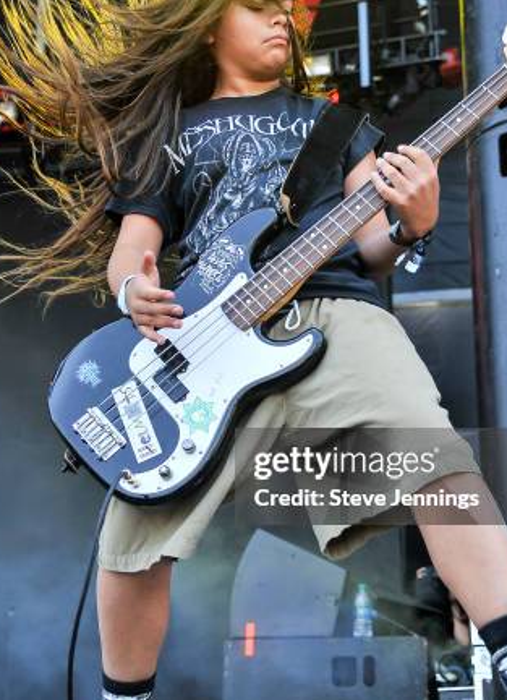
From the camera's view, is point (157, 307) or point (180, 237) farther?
point (180, 237)

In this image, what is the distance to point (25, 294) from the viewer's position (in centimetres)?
775

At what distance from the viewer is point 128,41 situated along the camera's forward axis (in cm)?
263

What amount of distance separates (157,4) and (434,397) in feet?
3.66

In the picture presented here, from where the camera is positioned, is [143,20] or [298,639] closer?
[143,20]

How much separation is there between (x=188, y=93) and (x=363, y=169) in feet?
1.46

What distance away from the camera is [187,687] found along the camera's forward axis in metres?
6.89

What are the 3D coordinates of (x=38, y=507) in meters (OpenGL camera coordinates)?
(-1.37, -1.00, -7.54)

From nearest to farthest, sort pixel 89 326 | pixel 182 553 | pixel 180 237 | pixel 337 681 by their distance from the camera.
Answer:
pixel 182 553 < pixel 180 237 < pixel 337 681 < pixel 89 326

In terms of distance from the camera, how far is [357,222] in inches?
84.7

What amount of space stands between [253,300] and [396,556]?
14.0ft

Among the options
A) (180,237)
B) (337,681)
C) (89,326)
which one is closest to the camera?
(180,237)

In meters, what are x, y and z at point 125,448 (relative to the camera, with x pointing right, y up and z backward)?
(-0.22, -0.17, -2.05)

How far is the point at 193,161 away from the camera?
2379mm

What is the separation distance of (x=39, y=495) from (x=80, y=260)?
17.0 ft

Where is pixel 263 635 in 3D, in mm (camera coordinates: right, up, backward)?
(39, -1143, -4752)

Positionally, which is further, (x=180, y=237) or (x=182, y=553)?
(x=180, y=237)

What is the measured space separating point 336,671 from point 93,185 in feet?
8.37

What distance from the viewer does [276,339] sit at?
2141 millimetres

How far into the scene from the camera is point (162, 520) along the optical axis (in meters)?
2.08

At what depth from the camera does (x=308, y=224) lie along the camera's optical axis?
227 cm

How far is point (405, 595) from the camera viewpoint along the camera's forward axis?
560cm

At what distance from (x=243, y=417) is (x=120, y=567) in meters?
0.34
